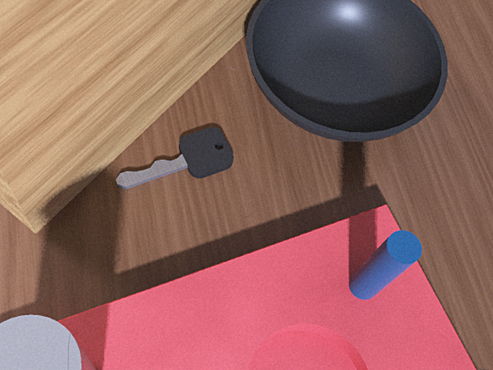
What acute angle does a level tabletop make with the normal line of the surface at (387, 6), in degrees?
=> 25
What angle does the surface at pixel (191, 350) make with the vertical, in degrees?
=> 90
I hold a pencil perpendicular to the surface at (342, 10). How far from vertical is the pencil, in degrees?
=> 51
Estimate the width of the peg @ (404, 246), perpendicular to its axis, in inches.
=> 0.5
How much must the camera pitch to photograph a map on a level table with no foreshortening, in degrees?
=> 27
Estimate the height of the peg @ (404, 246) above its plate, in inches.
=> 1.9
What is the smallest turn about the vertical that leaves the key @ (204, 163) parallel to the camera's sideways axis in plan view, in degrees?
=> 25
